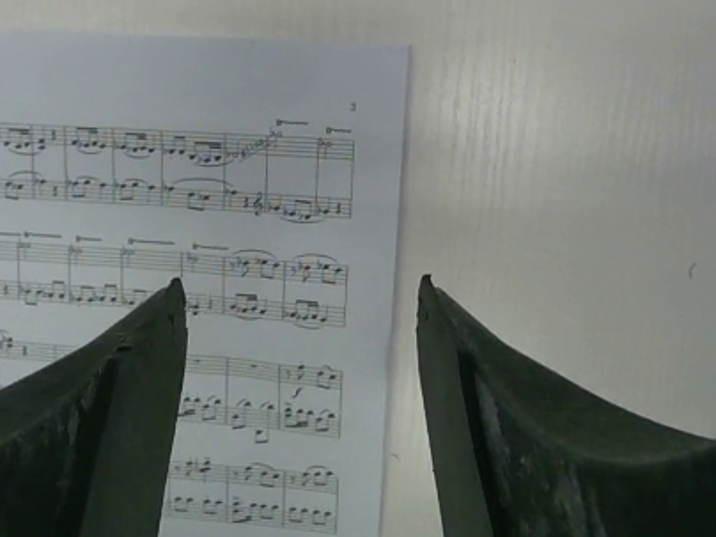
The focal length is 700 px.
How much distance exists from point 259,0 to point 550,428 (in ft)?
0.673

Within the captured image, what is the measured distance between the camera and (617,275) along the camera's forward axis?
0.844ft

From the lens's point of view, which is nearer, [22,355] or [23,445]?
[23,445]

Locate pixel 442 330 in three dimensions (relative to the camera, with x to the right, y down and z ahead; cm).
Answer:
(1.5, 1.1, 12.6)

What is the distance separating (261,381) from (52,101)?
133 millimetres

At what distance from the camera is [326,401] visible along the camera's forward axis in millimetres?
274

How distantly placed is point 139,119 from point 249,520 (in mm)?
165

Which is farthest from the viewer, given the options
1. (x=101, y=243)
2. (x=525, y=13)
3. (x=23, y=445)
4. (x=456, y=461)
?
(x=101, y=243)

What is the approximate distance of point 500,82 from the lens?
0.796 feet

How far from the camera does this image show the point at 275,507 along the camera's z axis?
0.939 feet

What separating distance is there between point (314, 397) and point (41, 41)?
6.67 inches

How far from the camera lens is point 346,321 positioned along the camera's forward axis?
266 millimetres

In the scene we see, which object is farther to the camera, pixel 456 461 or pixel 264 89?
pixel 264 89

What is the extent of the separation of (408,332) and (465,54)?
104 millimetres

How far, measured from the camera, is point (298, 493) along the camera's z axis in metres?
0.284

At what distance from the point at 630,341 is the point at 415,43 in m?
0.134

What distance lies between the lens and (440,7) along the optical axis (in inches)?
9.36

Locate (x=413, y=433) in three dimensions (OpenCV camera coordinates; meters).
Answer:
(0.021, 0.063, 0.275)

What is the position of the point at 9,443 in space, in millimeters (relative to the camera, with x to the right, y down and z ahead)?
(-35, 18, 71)

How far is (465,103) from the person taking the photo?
0.245 meters

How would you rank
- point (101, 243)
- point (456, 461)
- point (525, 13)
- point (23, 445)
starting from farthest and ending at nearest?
point (101, 243), point (525, 13), point (456, 461), point (23, 445)

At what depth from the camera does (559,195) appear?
0.251 m

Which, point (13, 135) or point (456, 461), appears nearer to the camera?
point (456, 461)
